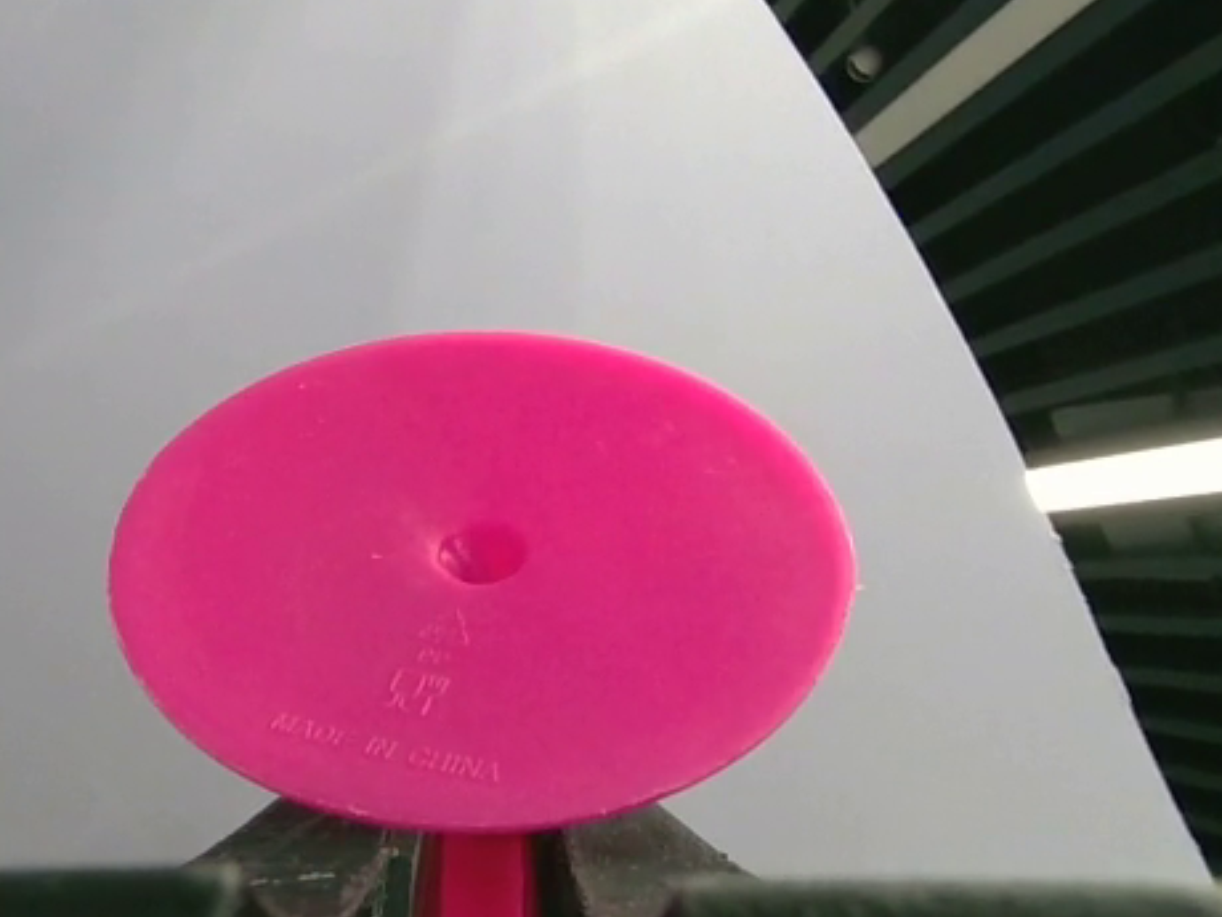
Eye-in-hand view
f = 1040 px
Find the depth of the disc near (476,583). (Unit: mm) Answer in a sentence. In camera coordinates, the disc near (476,583) has a depth of 109mm.
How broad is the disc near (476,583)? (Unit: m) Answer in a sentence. The width of the disc near (476,583) is 0.07m.
